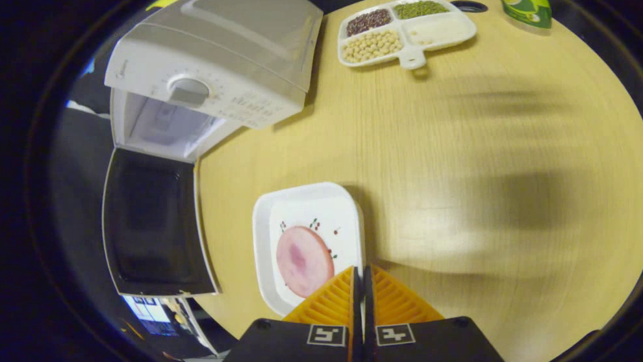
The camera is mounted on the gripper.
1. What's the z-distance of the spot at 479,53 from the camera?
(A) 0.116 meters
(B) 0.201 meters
(A)
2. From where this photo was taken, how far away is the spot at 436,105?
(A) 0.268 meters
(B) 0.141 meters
(B)
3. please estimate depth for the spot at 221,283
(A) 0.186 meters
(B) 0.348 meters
(B)
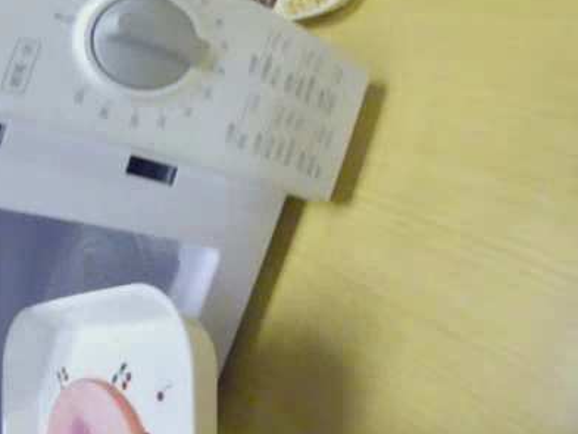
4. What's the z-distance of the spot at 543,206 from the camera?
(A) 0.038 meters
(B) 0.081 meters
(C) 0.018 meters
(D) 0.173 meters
(D)
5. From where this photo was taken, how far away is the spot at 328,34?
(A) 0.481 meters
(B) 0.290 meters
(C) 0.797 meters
(B)
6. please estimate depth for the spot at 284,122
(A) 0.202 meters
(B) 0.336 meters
(A)
